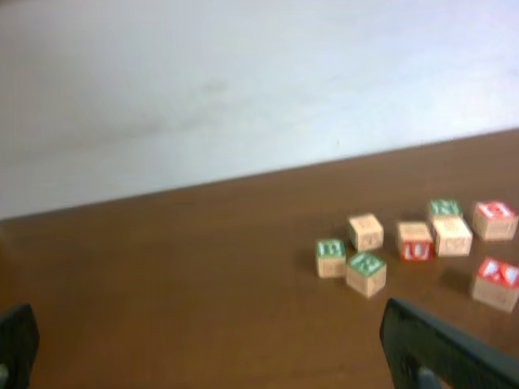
Input: Please say distance from gripper finger tip until the block at column 500, row 277. [inches] Round it. Answer in JSON.
Output: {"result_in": 14}
